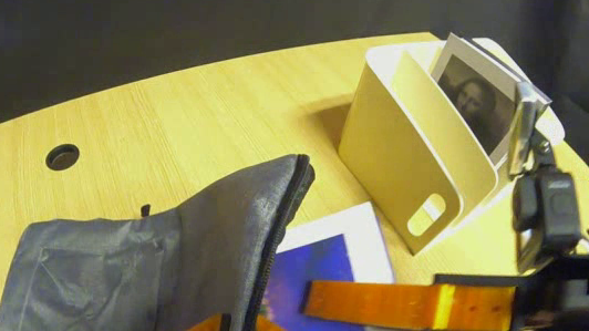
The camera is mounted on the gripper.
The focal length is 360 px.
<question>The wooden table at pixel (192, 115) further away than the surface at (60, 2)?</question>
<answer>Yep.</answer>
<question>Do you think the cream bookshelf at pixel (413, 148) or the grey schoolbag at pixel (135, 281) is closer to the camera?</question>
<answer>grey schoolbag</answer>
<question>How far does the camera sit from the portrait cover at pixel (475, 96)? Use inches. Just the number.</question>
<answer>17.0</answer>
